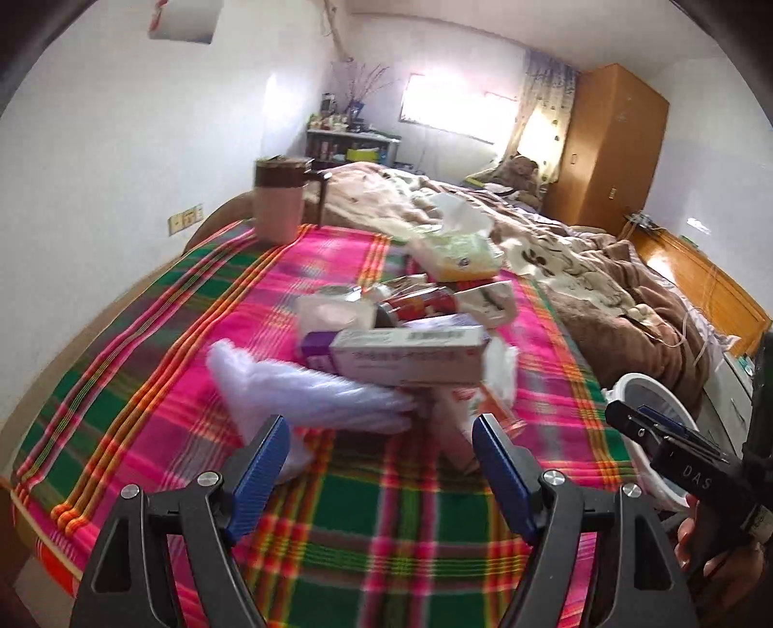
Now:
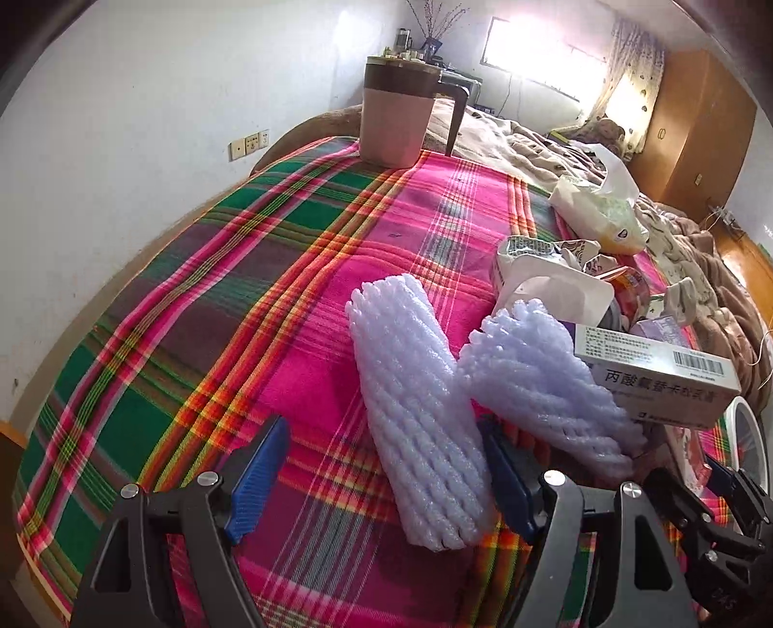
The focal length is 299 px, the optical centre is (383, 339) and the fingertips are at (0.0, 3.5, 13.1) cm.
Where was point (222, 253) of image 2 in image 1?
[157, 316]
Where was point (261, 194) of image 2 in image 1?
[182, 274]
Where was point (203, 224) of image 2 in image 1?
[145, 297]
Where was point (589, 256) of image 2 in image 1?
[407, 287]
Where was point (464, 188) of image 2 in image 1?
[327, 254]
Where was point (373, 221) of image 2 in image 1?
[249, 289]
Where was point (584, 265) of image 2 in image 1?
[395, 294]
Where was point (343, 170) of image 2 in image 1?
[238, 252]
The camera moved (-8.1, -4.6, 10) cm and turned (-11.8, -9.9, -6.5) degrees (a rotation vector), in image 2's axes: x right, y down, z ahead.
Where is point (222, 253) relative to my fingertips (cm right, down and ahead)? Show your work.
Match in image 1: (157, 316)
Lens distortion: too large to triangulate
Estimated depth ≈ 17.5 cm
Right of the camera ≈ -10.9 cm
Down from the camera ≈ -5.8 cm
From the fingertips = (right, down, depth) - fingertips = (-10.9, -5.8, 17.5) - (0.0, 3.5, 13.1) = (-10.9, -9.3, 4.4) cm
If I closed now, would that point be between the fingertips? no
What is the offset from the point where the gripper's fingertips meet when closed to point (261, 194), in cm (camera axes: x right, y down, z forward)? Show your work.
Match in image 1: (182, 274)
Lens distortion: too large to triangulate
Estimated depth ≈ 22.4 cm
Right of the camera ≈ -10.8 cm
Down from the camera ≈ -12.8 cm
From the fingertips = (right, down, depth) - fingertips = (-10.8, -12.8, 22.4) - (0.0, 3.5, 13.1) = (-10.8, -16.3, 9.3) cm
If I closed now, would that point be between the fingertips? no
